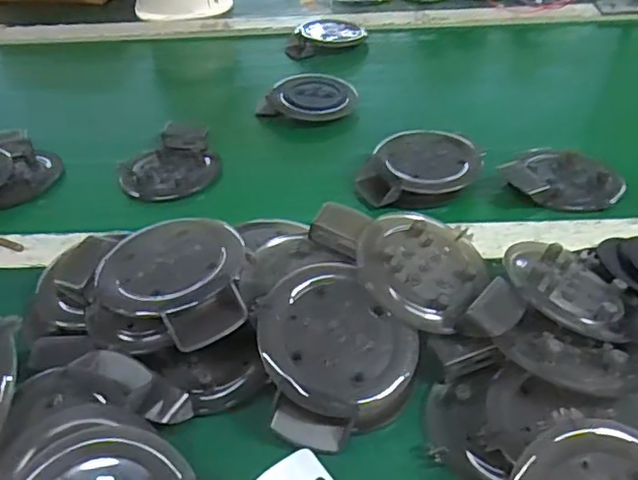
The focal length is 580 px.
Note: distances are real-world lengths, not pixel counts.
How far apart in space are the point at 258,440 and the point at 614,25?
73.4 cm

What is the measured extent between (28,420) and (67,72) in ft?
2.304

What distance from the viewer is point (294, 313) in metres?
0.330

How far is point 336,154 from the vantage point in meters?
0.614

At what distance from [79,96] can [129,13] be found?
0.500ft

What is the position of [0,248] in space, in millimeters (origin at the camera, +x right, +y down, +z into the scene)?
(-246, 7, 447)

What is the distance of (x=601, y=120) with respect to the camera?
33.93 inches

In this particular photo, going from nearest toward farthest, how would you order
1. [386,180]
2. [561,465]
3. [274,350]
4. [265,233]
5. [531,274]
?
[561,465]
[274,350]
[531,274]
[265,233]
[386,180]

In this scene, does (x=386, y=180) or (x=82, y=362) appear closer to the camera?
(x=82, y=362)

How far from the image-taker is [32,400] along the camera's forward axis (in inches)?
12.20

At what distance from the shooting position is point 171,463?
0.272m

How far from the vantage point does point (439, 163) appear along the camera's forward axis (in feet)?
1.589

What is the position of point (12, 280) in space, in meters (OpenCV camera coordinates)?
(-0.229, 0.030, 0.432)

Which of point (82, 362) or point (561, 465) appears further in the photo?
point (82, 362)

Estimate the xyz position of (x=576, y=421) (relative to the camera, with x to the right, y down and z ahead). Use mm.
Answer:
(119, 84, 267)

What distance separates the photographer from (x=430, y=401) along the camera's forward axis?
331 mm

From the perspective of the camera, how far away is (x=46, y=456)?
268 millimetres

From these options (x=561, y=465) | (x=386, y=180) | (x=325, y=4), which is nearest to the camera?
(x=561, y=465)

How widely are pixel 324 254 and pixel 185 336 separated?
0.338 feet

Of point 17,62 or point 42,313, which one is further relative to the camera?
point 17,62

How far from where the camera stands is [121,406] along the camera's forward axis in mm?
298

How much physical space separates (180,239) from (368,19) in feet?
1.618

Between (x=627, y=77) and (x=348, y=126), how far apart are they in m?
0.465
